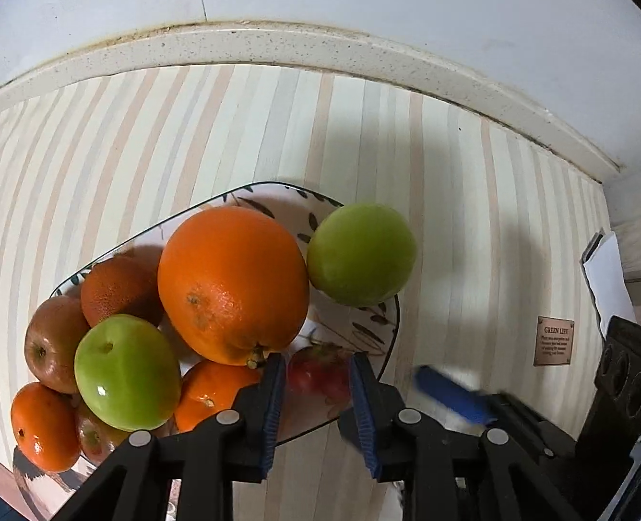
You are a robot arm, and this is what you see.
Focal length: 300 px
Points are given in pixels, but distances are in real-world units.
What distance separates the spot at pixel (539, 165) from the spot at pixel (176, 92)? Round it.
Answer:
39 cm
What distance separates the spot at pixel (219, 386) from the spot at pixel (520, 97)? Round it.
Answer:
36 cm
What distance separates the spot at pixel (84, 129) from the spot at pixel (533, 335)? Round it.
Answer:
48 cm
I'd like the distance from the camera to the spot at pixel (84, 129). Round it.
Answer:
20 cm
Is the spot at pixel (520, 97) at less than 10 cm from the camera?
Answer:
no
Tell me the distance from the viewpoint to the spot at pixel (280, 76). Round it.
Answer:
23 cm
